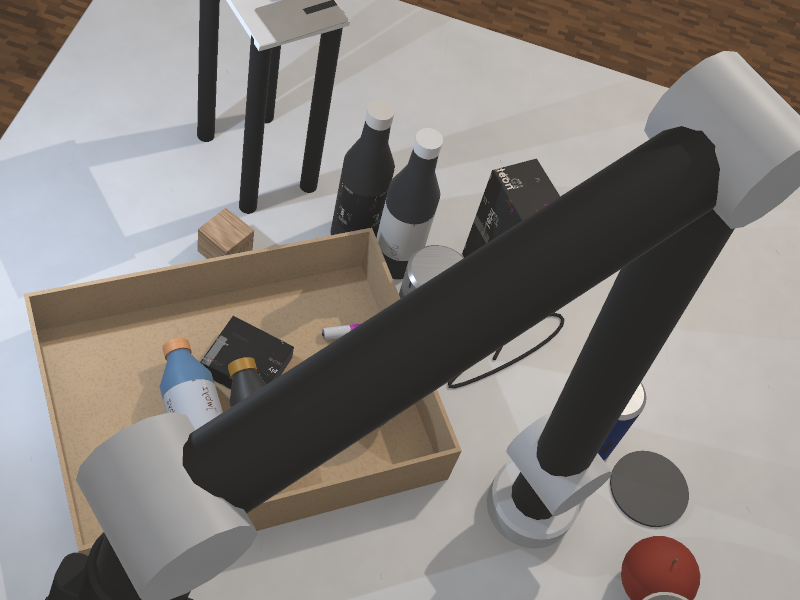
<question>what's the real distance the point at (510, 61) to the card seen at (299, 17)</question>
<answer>about 0.52 m</answer>
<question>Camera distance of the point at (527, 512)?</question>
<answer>about 1.21 m</answer>
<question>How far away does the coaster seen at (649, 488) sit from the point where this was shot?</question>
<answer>about 1.30 m</answer>
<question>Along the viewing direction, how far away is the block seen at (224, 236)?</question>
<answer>about 1.34 m</answer>
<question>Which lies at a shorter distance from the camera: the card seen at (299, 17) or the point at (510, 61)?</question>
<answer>the card seen at (299, 17)</answer>
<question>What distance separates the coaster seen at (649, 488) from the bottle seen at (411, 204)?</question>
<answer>about 0.42 m</answer>
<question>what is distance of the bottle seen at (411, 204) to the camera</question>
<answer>about 1.28 m</answer>
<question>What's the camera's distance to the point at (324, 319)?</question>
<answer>about 1.35 m</answer>
